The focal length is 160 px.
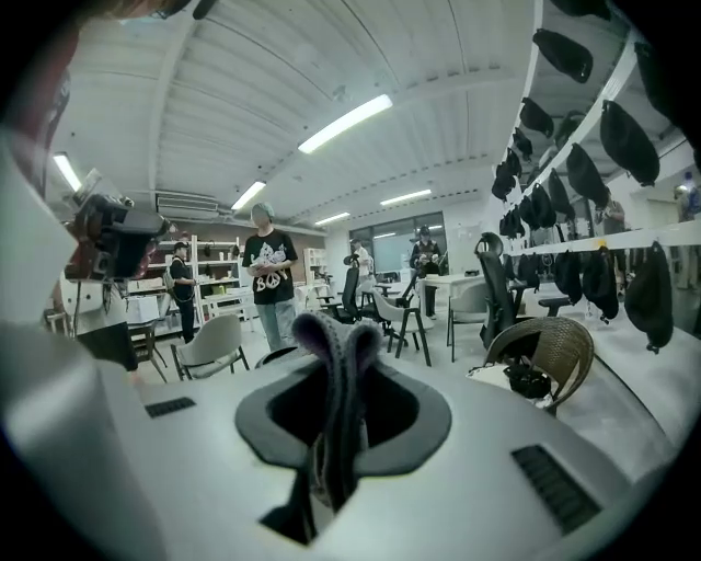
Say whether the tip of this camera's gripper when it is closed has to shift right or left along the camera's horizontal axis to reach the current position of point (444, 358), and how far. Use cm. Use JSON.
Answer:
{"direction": "right", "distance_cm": 98.0}

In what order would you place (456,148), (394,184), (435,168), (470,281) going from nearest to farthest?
(470,281) → (456,148) → (435,168) → (394,184)

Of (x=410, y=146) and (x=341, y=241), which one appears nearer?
(x=410, y=146)

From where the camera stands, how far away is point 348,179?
3.233 m

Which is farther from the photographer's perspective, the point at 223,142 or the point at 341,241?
the point at 341,241

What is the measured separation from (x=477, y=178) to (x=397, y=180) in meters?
1.922

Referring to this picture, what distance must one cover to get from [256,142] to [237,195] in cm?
176.9

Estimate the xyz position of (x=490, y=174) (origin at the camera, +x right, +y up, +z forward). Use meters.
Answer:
(3.129, 2.223, 2.668)

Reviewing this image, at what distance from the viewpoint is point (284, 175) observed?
109.45 inches

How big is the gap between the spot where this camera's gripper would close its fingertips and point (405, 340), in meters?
2.030

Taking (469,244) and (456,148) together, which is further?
(469,244)

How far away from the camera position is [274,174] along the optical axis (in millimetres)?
2494

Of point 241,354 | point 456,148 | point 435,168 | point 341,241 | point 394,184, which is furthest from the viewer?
point 341,241

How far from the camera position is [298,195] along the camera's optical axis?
367.5 cm

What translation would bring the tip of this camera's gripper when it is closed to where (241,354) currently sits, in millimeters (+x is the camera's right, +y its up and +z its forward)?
(-861, -590, 1002)

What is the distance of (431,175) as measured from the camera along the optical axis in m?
2.892

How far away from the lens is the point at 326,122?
1671 millimetres

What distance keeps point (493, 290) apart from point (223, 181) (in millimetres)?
4226

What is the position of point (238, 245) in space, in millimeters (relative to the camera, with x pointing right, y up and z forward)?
(-2625, 670, 3429)

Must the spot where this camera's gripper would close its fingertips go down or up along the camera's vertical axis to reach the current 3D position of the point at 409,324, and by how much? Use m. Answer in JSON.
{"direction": "down", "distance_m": 0.397}

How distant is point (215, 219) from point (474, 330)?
18.845 feet

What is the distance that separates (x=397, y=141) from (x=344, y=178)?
1.355 meters

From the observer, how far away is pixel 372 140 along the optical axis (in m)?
2.100

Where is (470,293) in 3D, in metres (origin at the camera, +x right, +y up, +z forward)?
(1.016, -0.157, 1.203)

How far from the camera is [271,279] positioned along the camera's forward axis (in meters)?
1.286

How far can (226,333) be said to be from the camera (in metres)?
0.864

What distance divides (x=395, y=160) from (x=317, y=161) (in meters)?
1.433
